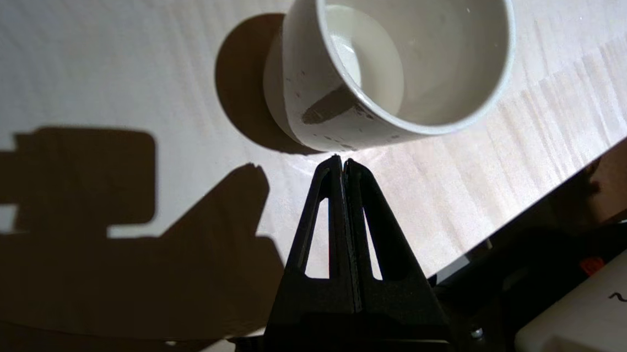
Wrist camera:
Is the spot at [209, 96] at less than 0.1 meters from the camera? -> no
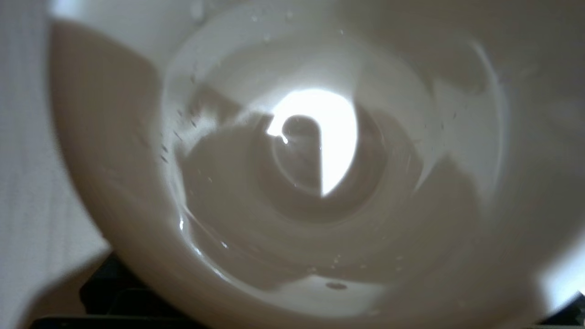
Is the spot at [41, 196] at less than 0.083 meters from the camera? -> no
